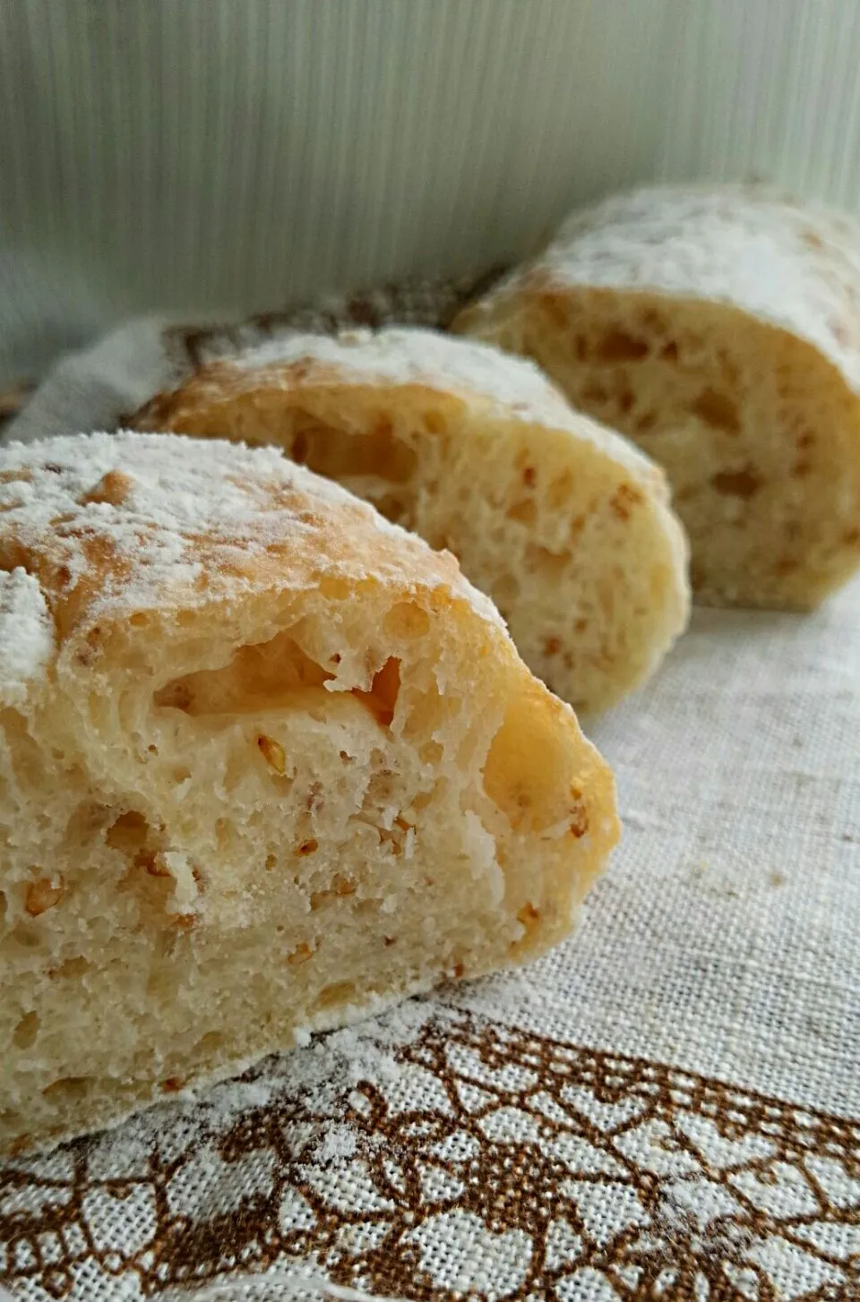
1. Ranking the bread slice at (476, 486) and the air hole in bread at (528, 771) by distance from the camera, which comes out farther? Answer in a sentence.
That would be the bread slice.
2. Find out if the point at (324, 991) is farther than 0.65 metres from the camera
nope
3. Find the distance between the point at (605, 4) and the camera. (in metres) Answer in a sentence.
It's roughly 0.395 metres from the lens.
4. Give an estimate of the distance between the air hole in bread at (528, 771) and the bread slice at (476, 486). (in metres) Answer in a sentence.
I get 0.059 metres.
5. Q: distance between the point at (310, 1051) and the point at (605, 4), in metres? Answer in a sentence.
My estimate is 0.235 metres.
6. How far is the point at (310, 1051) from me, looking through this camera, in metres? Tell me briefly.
Estimated at 0.255 metres.
